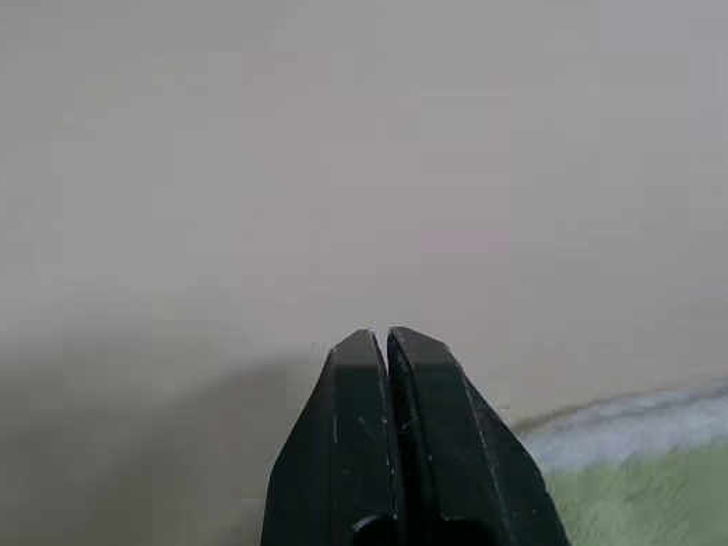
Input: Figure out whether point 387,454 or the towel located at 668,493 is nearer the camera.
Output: Point 387,454
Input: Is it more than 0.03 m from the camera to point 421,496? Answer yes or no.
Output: Yes
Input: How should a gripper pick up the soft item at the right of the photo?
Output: Pinch a bit of its edge between the fingers and lift gently.
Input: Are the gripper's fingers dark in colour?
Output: Yes, they are black.
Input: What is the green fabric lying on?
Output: It is lying on a plain, pale greyish surface.
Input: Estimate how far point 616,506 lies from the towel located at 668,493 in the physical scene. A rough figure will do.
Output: 0.01 m
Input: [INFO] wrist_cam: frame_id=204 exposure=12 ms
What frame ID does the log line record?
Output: 204
